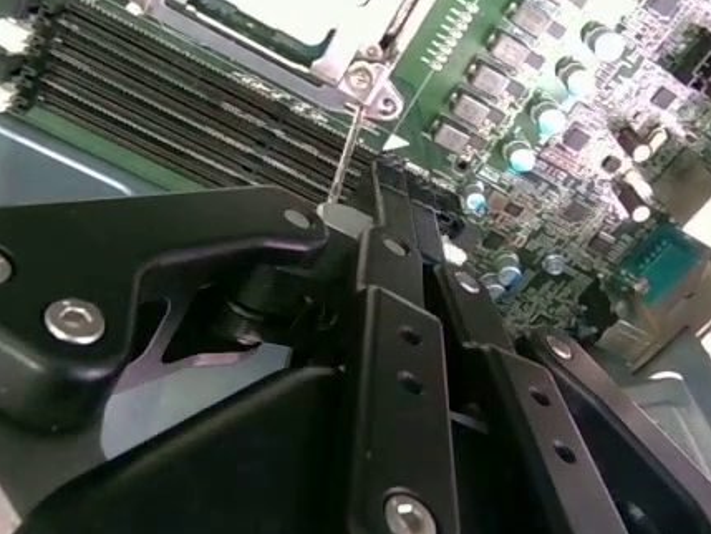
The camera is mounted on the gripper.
For the spot at pixel (673,150) versus the spot at pixel (113,221), the deeper object is the spot at pixel (673,150).
The camera's distance to the spot at pixel (406,57) comes out to 197 mm.
The spot at pixel (406,57) and the spot at pixel (706,125) sit about 97 mm from each other.
The difference in camera distance, the spot at pixel (706,125) minus the spot at pixel (625,471), is 107 mm.
The Euclidean distance from the spot at pixel (673,150) to the spot at pixel (546,261) measures 55 mm.
The spot at pixel (483,486) has a depth from the camera of 83 mm.
The actual distance between the spot at pixel (483,486) and the spot at pixel (625,471) is close to 31 mm.
